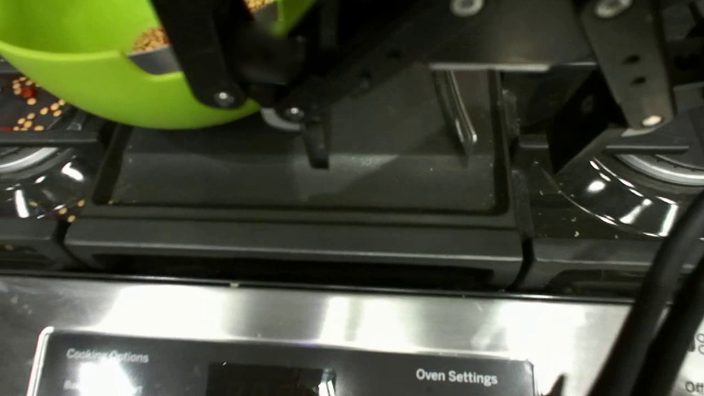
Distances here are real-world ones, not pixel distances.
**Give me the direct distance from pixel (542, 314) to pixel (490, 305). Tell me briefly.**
Looks like 28 millimeters.

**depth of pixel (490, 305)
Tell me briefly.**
Maybe 227 millimeters.

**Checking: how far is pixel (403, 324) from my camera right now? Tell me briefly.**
Looks like 225 millimeters.

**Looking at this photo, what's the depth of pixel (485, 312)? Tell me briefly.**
225 millimeters from the camera.

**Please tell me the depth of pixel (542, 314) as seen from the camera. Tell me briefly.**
I'd say 224 millimeters.

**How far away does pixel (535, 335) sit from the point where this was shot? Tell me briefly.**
219 millimeters.

